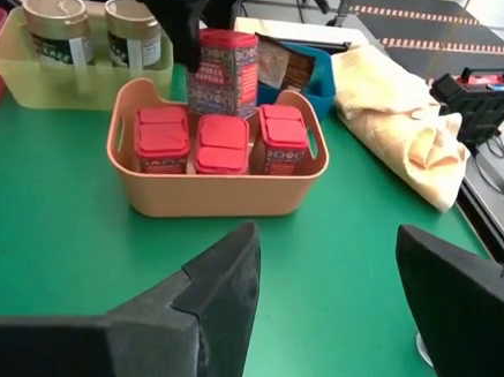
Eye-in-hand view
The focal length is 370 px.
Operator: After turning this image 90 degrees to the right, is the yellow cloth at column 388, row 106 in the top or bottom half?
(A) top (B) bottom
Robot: B
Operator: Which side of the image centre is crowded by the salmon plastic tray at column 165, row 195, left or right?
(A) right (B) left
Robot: B
